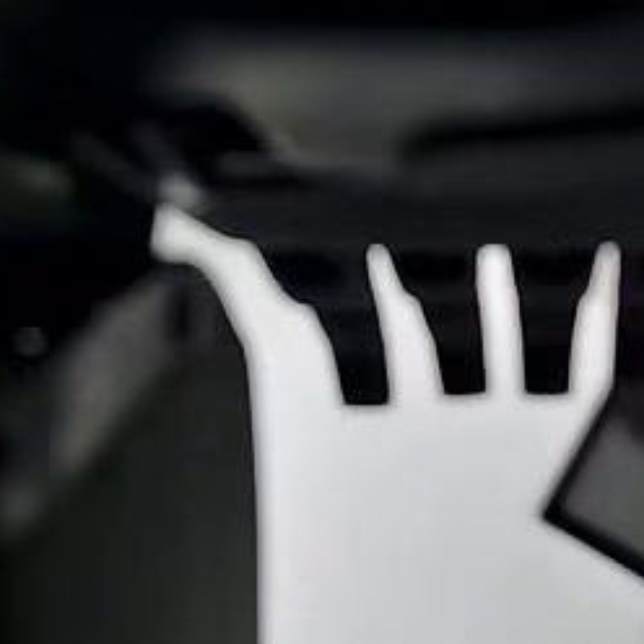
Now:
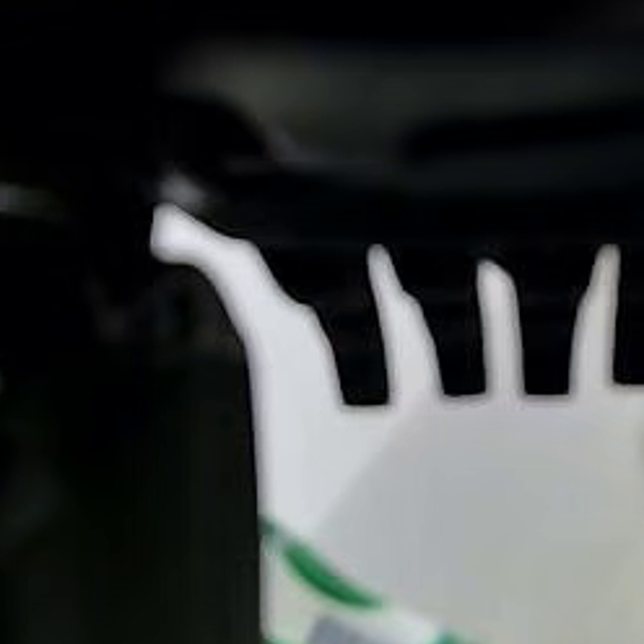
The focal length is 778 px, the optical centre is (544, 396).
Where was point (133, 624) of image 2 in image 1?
on the gripper
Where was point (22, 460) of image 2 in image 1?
on the gripper
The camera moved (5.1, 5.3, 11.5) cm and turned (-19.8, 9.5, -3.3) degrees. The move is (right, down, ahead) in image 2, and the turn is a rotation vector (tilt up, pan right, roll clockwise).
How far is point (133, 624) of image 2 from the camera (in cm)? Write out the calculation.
Match in image 1: it moves with the camera, so can't triangulate
Estimated depth ≈ 7.0 cm
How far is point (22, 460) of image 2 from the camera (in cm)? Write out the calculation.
Match in image 1: it moves with the camera, so can't triangulate
Estimated depth ≈ 6.0 cm
